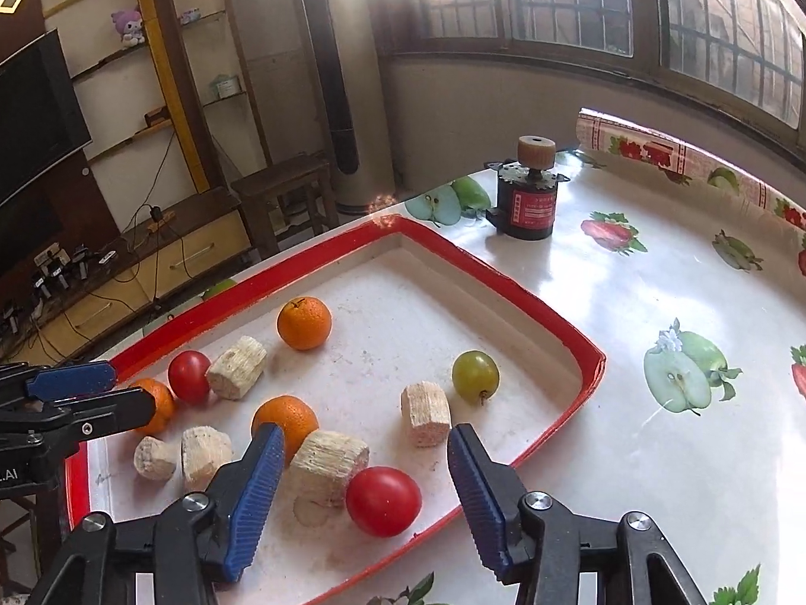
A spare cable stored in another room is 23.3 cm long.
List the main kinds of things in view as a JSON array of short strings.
["robot gripper", "red-rimmed tray", "orange fruits", "red tomatoes", "green grape-like fruit", "pale rough chunks", "black cylinder with red label", "fruit-patterned tablecloth", "windows", "wooden stool", "shelves", "TV screen"]

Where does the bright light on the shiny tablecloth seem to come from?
Daylight from the windows

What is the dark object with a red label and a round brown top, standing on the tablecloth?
A black motor-like cylinder

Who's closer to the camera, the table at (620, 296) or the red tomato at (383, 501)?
the red tomato

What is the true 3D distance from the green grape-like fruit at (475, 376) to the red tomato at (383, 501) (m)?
0.081 meters

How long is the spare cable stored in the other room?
23.3 cm

